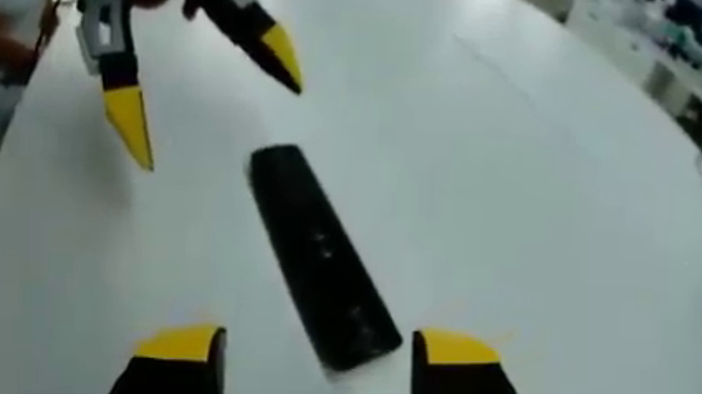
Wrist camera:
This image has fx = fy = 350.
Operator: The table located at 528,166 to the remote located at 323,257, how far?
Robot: 224 millimeters
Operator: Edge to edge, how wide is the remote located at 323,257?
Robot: 41 millimeters
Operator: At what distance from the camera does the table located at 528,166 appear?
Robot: 284 millimeters
